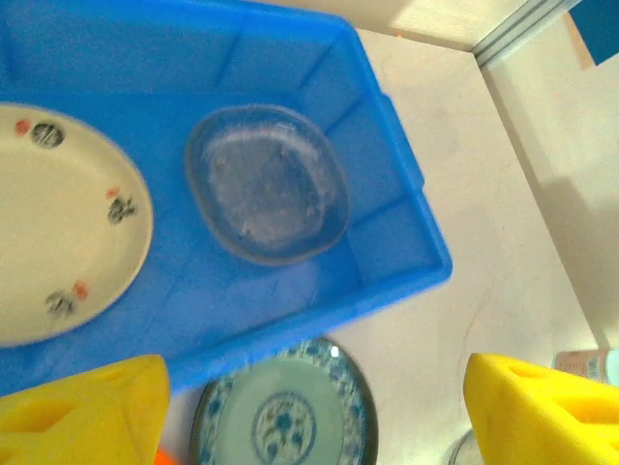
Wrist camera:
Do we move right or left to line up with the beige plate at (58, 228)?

Going by the photo, left.

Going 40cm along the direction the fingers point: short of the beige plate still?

No

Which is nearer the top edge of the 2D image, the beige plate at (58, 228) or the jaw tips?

The beige plate at (58, 228) is nearer the top of the 2D image than the jaw tips.

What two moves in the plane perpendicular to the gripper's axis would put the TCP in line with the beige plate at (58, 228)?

Move the gripper 16.7cm to the left and 3.3cm down.

